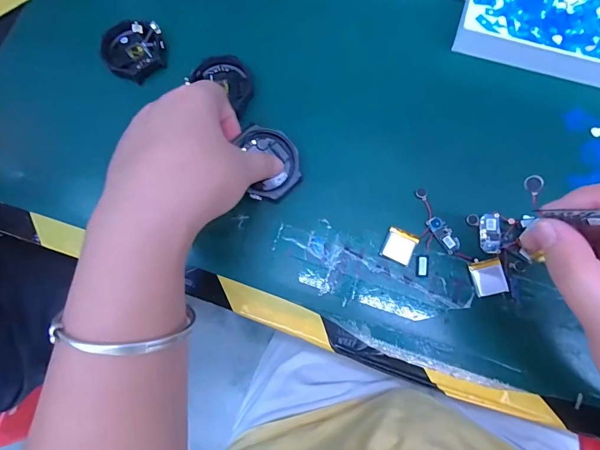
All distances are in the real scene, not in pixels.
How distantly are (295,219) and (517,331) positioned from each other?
0.554 feet

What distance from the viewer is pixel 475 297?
245 millimetres

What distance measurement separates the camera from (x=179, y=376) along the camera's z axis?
189 mm

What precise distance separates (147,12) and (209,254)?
0.237 metres

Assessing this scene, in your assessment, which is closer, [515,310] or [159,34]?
[515,310]

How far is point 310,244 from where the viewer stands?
0.851 feet

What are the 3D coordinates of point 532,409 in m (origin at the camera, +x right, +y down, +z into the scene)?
(0.148, 0.117, 0.227)

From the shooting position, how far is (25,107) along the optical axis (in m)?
0.320

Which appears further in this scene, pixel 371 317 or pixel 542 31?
pixel 542 31

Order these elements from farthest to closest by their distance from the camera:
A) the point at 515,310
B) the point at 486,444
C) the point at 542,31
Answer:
the point at 486,444
the point at 542,31
the point at 515,310

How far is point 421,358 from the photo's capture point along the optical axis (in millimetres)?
238

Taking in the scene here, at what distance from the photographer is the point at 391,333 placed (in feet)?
0.793

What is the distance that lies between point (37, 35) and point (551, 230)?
43.0 cm

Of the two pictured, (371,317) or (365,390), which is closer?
(371,317)

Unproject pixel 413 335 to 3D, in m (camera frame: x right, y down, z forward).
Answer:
(0.077, 0.075, 0.242)

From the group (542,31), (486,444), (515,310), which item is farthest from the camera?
(486,444)

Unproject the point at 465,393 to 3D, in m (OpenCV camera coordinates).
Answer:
(0.108, 0.110, 0.234)

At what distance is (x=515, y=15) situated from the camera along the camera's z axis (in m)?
0.293

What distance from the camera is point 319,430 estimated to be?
1.121 feet

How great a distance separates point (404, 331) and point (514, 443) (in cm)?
21.7

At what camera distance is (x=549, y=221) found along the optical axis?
0.548 ft

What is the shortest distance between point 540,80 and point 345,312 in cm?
23.0

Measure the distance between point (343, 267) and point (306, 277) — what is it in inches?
1.06
